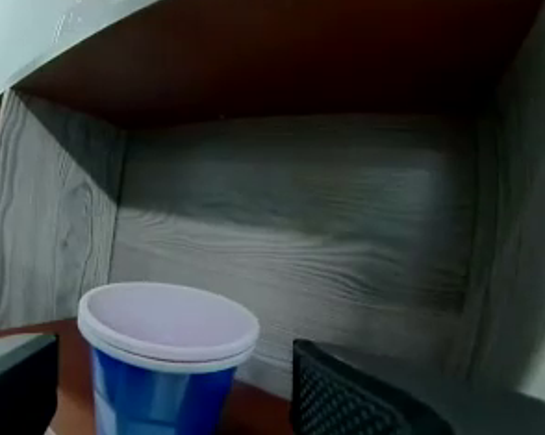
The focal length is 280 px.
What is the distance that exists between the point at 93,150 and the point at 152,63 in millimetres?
142

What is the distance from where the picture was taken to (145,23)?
100 millimetres

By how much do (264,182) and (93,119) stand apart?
0.581ft

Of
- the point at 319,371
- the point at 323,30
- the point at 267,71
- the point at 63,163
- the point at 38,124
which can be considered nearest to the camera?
the point at 319,371

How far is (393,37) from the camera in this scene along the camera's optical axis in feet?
0.358

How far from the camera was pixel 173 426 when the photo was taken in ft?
0.274

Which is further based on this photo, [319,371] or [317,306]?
[317,306]

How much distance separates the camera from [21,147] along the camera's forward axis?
158 mm

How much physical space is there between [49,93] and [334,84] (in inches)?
8.22

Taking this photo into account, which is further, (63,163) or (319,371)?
(63,163)

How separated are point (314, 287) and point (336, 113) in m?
0.119

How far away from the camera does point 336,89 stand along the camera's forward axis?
0.161 m

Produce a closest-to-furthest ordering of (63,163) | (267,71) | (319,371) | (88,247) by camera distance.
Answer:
(319,371) < (267,71) < (63,163) < (88,247)

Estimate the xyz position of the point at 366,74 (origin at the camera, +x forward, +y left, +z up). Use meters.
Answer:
(0.142, -0.052, 0.072)

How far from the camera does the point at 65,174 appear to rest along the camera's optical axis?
201 millimetres

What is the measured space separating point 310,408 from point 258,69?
15.2cm

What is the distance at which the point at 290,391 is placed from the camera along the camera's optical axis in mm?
192

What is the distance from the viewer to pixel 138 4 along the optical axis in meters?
0.090

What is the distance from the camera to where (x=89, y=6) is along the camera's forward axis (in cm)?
21.0

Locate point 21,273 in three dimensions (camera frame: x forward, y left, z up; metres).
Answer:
(0.167, 0.203, -0.050)

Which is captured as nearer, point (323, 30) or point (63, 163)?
point (323, 30)

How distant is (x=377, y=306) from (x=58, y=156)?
0.898ft

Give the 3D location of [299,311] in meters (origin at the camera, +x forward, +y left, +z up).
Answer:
(0.196, -0.020, -0.065)
